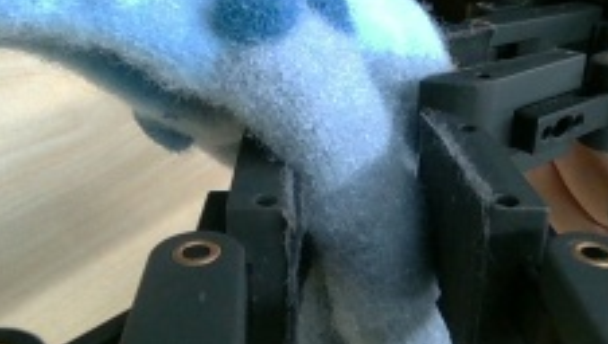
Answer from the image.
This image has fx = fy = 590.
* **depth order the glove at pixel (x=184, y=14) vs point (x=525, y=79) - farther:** point (x=525, y=79)
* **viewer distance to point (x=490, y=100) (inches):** 3.8
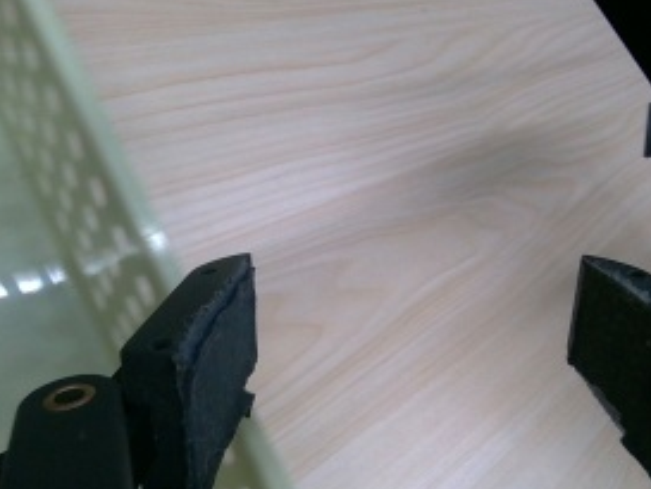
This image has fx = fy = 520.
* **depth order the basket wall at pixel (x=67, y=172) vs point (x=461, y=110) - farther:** point (x=461, y=110)
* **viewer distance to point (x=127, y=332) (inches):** 6.5
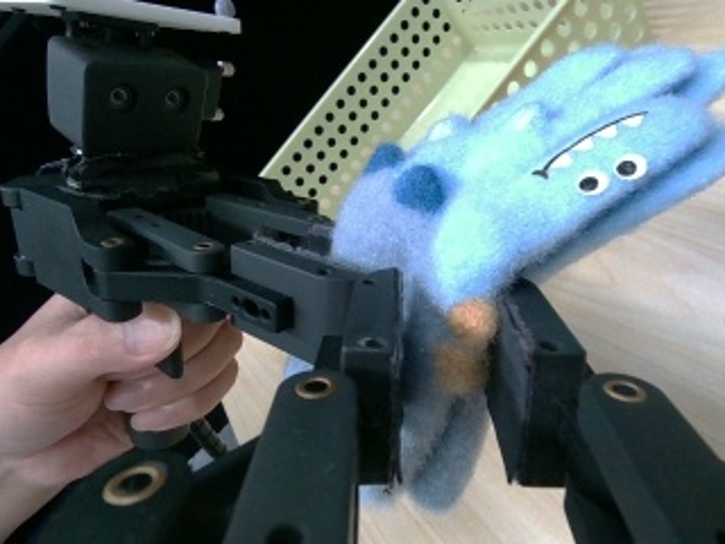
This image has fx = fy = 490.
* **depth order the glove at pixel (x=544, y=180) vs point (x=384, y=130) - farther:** point (x=384, y=130)
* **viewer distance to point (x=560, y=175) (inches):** 3.4
